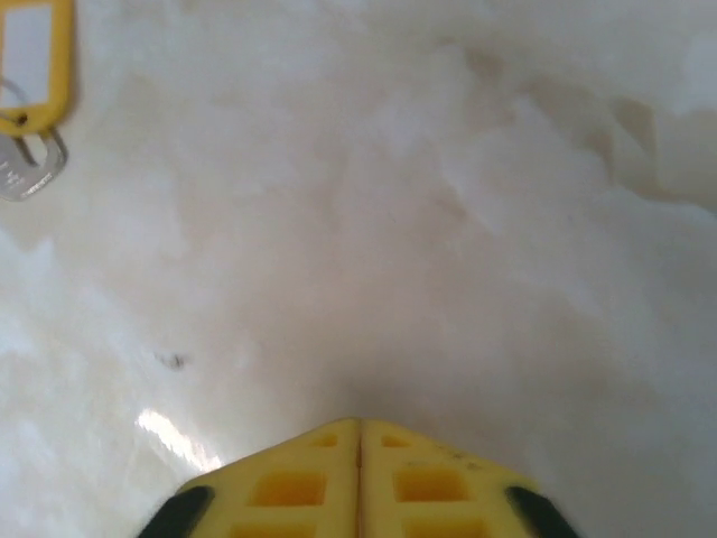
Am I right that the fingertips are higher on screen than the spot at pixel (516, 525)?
Yes.
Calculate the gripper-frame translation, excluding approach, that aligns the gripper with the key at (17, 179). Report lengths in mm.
It needs 88 mm to the left and 45 mm up.
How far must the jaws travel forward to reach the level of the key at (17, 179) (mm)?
43 mm in the pointing direction.
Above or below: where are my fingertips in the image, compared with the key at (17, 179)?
The fingertips appear below the key at (17, 179) in the image.
